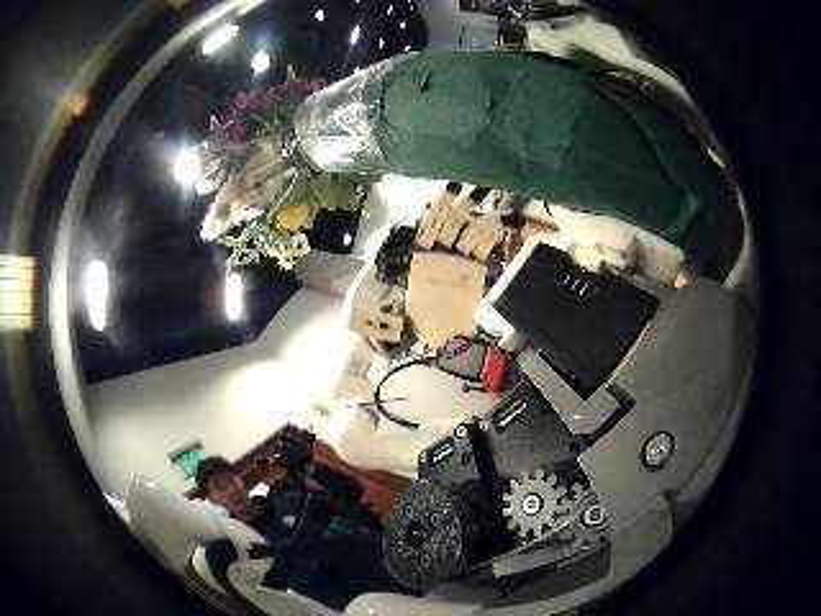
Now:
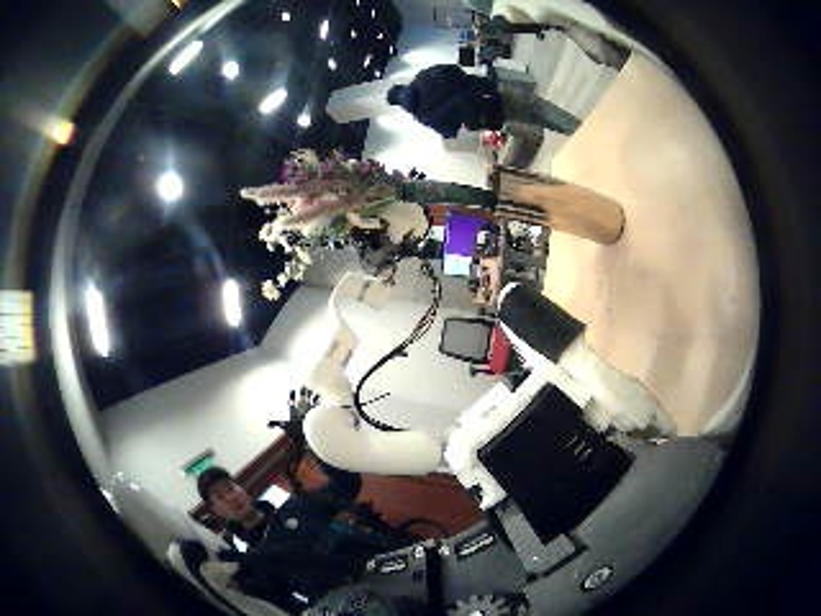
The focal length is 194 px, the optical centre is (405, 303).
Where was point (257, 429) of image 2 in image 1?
[251, 425]
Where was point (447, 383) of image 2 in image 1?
[446, 400]
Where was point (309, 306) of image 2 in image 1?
[309, 309]
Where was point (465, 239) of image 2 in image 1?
hidden
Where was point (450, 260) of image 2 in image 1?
hidden
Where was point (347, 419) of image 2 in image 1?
[374, 417]
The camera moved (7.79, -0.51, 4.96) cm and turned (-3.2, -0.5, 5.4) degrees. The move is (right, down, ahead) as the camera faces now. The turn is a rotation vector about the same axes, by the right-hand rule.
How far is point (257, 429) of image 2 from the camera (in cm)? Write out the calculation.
Same point in image 1: (251, 425)
Lens distortion: too large to triangulate
Estimated depth ≈ 133.2 cm
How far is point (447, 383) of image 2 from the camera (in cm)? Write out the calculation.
Same point in image 1: (446, 400)
Lens distortion: small
With the camera's turn undone = (446, 400) rotated by (3.2, 0.5, -5.4) degrees = (455, 383)
Disparity in x = 455 − 447 = 8 px, too small to triangulate
Estimated depth ≈ 201.9 cm
